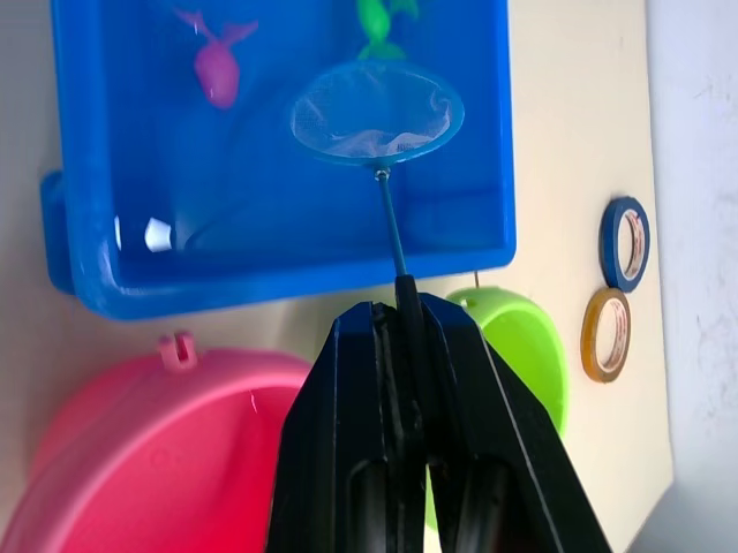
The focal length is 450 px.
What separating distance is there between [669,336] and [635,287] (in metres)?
0.148

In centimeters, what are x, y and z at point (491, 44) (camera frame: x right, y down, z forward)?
(6.1, -11.4, 22.2)

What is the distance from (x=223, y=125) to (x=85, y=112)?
87 mm

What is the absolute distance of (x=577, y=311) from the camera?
1.462 feet

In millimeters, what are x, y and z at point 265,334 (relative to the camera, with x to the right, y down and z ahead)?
(-52, 31, 229)

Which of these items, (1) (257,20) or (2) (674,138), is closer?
(1) (257,20)

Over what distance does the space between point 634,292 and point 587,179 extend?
165 mm

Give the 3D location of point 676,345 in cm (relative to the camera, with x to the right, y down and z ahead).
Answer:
(42.3, 9.8, 61.5)

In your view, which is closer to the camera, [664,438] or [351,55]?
[351,55]

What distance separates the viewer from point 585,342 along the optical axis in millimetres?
450

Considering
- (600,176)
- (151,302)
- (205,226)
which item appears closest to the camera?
(151,302)

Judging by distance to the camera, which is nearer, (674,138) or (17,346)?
(17,346)

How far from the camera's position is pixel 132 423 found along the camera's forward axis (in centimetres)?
14.0

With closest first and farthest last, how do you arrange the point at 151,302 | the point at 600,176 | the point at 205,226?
the point at 151,302
the point at 205,226
the point at 600,176

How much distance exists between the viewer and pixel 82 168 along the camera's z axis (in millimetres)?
123

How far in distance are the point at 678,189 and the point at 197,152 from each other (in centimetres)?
62.9

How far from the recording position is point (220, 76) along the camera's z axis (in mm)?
195

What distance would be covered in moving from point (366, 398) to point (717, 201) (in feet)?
2.424

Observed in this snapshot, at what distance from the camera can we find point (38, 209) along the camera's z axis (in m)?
0.170

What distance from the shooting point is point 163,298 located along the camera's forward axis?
137mm

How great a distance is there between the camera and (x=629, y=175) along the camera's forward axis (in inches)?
20.39

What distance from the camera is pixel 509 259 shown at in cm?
24.0

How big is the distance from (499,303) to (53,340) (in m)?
0.205
